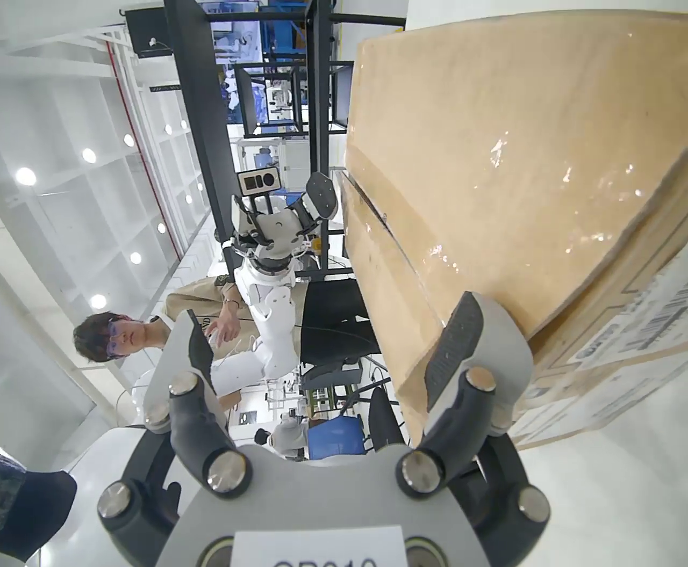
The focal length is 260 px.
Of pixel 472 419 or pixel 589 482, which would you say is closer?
pixel 472 419

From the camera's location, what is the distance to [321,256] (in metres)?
0.883

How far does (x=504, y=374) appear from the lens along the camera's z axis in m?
0.072

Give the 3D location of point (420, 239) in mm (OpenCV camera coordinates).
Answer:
(47, -22, 143)

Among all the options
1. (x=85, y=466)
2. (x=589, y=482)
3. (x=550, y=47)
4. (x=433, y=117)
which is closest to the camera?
(x=550, y=47)

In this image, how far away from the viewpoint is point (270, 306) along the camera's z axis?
1.578 feet

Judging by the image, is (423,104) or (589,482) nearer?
(423,104)

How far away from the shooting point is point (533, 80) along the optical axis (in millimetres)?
71

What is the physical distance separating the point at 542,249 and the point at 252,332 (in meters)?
0.952

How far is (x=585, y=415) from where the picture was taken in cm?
15.3

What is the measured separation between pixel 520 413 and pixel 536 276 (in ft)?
0.275

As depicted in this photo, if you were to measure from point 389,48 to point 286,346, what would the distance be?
1.728 feet

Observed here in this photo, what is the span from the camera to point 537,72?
0.227 ft

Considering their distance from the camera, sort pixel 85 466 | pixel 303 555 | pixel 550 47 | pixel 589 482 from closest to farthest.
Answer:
pixel 303 555 → pixel 550 47 → pixel 589 482 → pixel 85 466

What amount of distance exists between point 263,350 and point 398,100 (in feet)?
1.793

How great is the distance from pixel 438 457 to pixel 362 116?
268 millimetres

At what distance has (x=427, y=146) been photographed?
0.129 metres

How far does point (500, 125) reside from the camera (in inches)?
3.36

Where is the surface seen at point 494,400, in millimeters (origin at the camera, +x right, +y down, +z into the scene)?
(42, 32, 67)

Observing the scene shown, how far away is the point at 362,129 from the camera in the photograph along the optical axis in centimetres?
24.2

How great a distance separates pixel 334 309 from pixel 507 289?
0.906 m

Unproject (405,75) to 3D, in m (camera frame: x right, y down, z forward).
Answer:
(0.042, -0.123, 0.148)

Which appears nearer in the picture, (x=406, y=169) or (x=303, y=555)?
(x=303, y=555)
